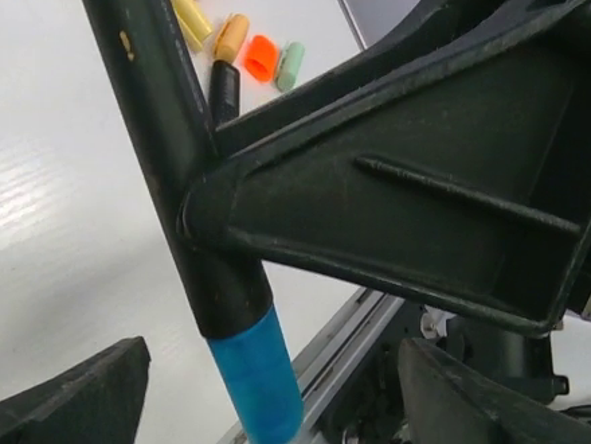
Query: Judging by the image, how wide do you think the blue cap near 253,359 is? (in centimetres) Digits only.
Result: 1.5
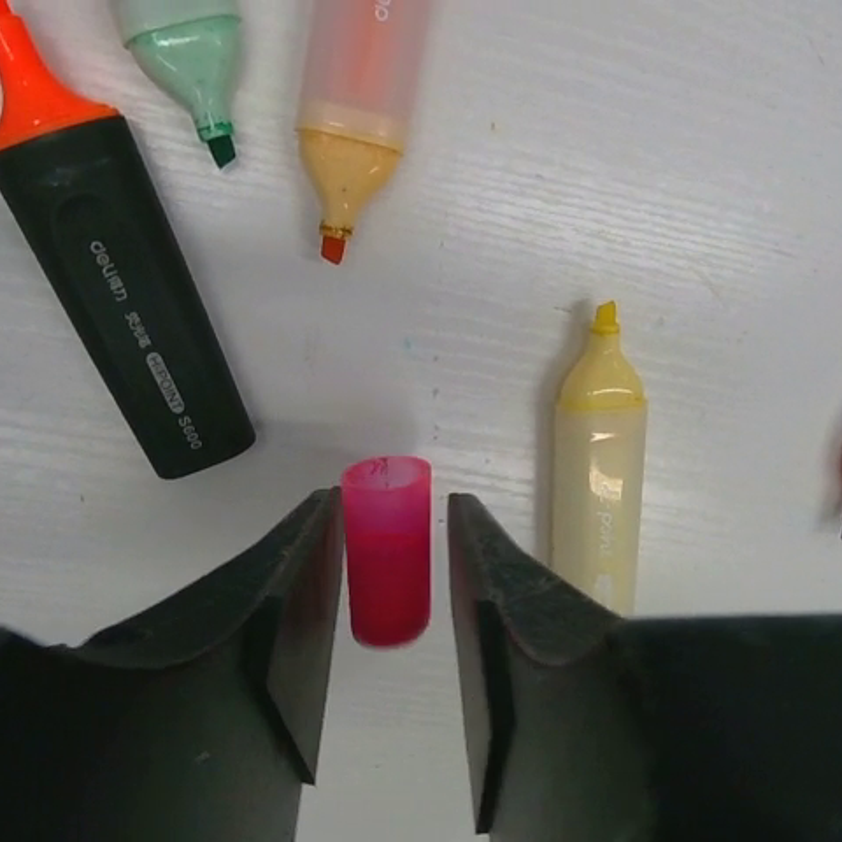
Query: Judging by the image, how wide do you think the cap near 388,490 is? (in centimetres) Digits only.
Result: 1.6
